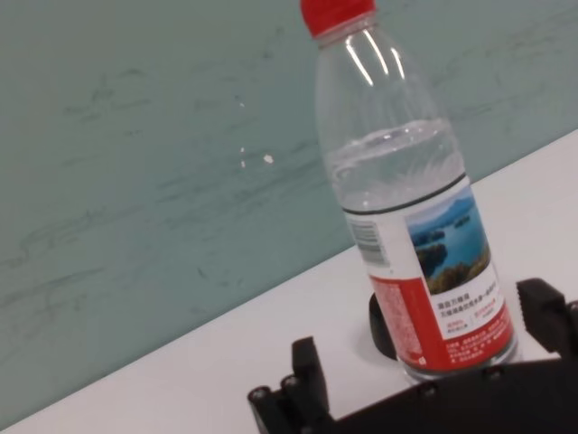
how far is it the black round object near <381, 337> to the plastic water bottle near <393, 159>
about 163 millimetres
